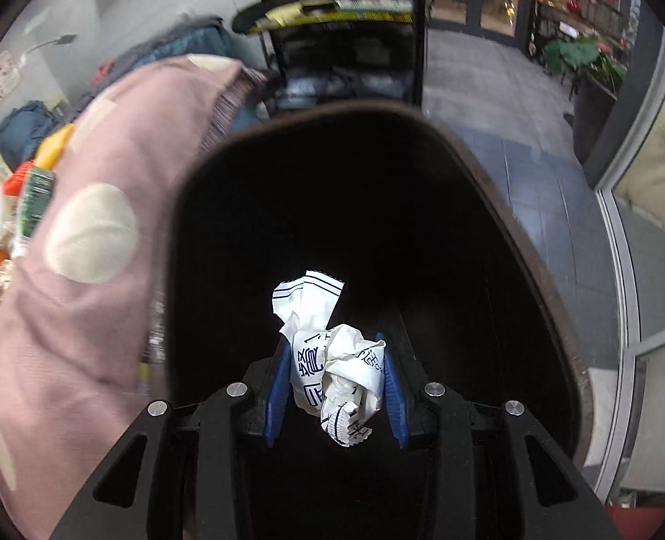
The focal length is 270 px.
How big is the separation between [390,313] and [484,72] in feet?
8.47

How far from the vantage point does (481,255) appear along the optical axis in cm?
15.3

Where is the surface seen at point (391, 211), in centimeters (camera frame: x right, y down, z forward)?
(5.9, -5.8, 26.5)

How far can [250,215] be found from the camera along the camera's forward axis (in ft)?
0.78

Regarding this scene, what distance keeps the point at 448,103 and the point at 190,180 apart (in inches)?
72.13

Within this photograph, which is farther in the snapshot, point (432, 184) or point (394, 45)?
point (394, 45)

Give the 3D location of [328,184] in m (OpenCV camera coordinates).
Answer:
(-0.004, -0.078, 0.243)

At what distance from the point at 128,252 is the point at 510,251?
21.6 cm

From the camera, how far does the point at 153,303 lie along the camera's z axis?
0.421ft

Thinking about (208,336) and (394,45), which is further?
(394,45)

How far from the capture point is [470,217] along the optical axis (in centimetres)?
15.3

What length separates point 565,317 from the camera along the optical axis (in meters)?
0.10

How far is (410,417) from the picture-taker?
0.06 meters

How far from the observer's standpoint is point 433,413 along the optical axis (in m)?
0.07

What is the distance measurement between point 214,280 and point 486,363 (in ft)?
0.70

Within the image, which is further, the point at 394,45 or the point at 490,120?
the point at 490,120

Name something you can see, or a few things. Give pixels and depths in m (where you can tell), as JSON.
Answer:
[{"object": "trash bin", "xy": [553, 304], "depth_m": 0.101}, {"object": "pink spotted table", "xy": [91, 234]}, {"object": "crumpled paper wrapper", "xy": [331, 362], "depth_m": 0.095}]

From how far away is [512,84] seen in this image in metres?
1.56
